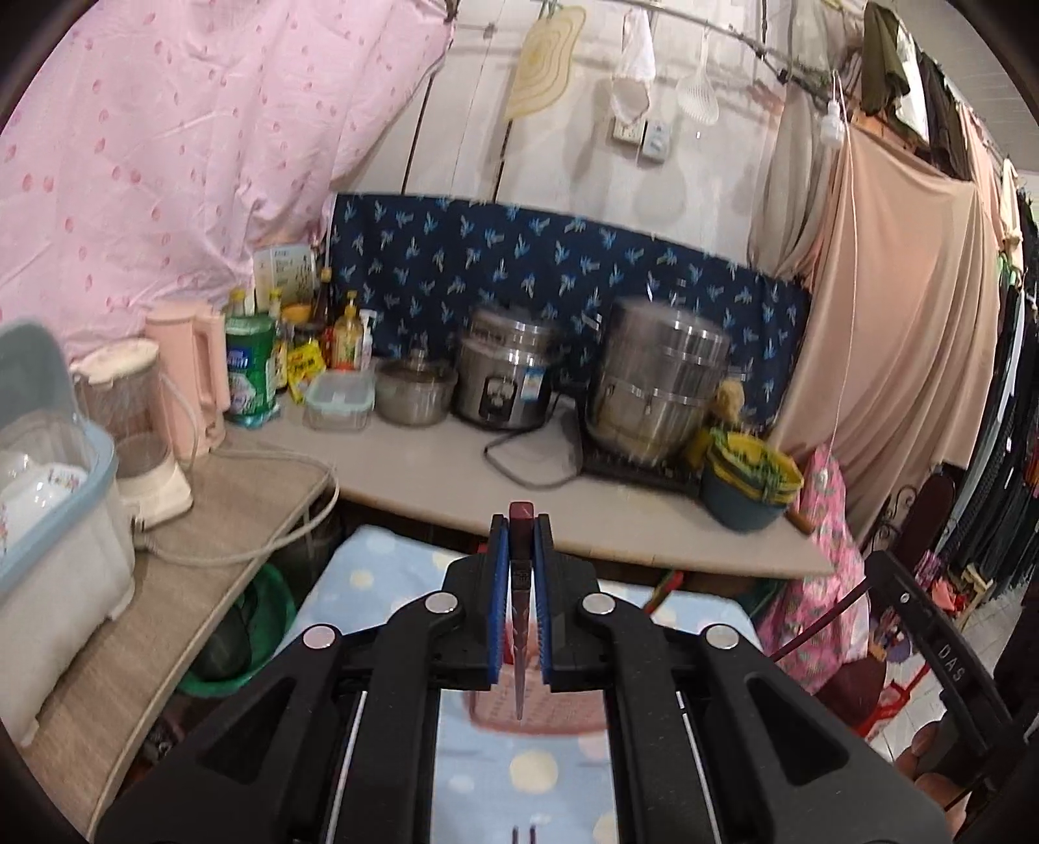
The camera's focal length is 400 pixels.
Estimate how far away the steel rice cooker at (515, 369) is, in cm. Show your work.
Physical span ≈ 20.7 cm
Endpoints: (459, 360), (551, 376)
Span in the image = √((551 − 459)² + (376 − 360)²) = 93 px
Depth = focal length × physical span ÷ span in the image = 400 × 20.7 ÷ 93 = 89.0 cm
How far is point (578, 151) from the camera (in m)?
0.965
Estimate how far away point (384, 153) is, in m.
0.984
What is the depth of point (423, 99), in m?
0.906
